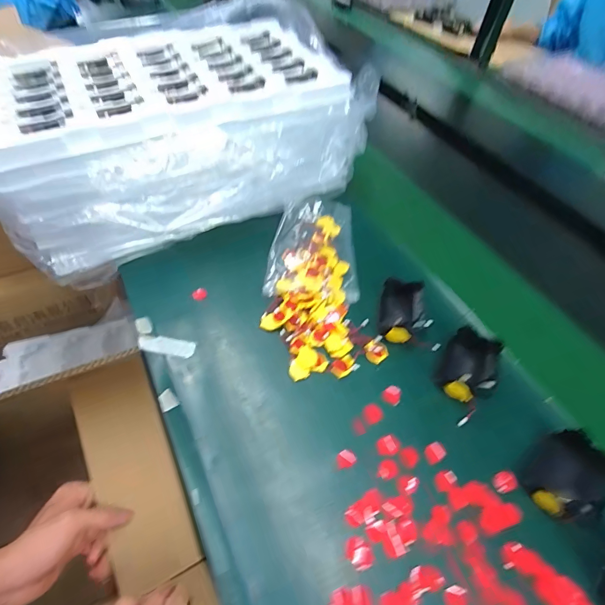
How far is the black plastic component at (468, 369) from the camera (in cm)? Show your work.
Opposite edges: (484, 336), (453, 399)
Actual size ≈ 7.5 cm
Size in the image = √((484 − 453)² + (399 − 336)²) = 70 px
Focal length ≈ 360 px
Distance from the camera = focal length × actual size ÷ size in the image = 360 × 7.5 ÷ 70 = 38.6 cm
